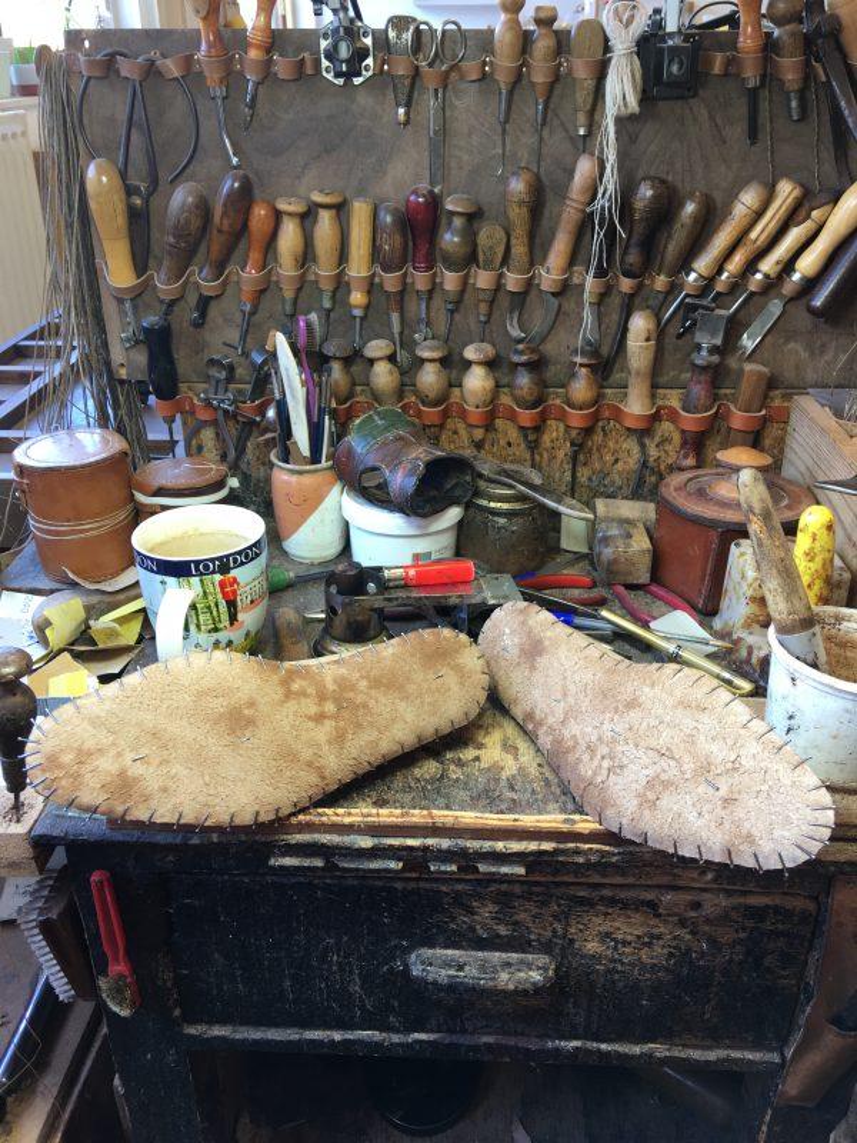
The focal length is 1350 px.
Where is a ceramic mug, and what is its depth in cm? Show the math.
Pixel: (203, 580)
Edges: (196, 505), (210, 647)
Apparent span = sqrt((210 - 196)**2 + (647 - 505)**2) = 143 px
Real span ~ 9.7 cm
Depth = focal length * real span / apparent span = 1350 * 9.7 / 143 = 91.6 cm
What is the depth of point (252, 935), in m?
0.866
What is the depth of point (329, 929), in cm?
86.3
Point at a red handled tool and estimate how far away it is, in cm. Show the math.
Pixel: (114, 939)
Edges: (97, 869), (130, 1013)
Apparent span = sqrt((130 - 97)**2 + (1013 - 869)**2) = 148 px
Real span ~ 9.3 cm
Depth = focal length * real span / apparent span = 1350 * 9.3 / 148 = 84.8 cm
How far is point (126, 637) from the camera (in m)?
1.000
